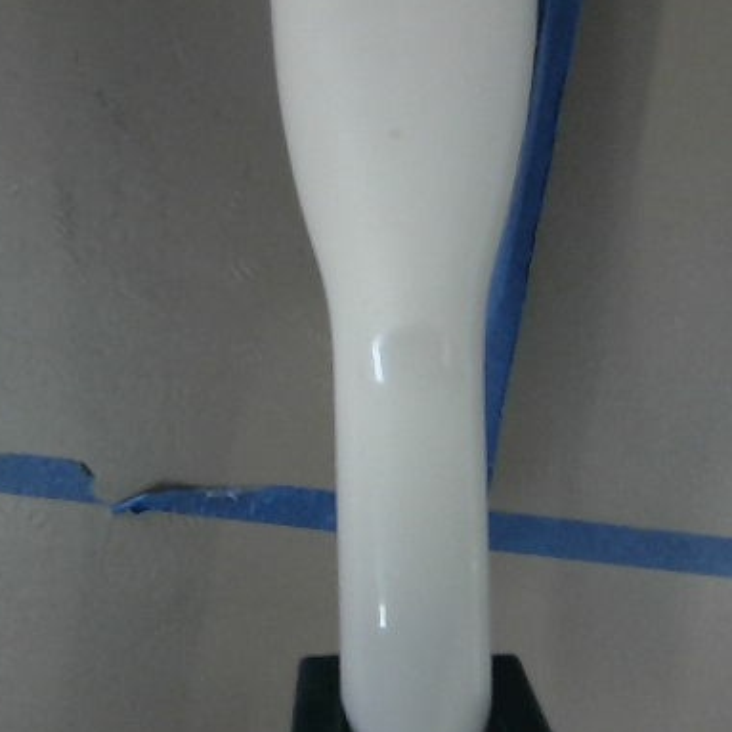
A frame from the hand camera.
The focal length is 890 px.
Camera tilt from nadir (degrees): 15°
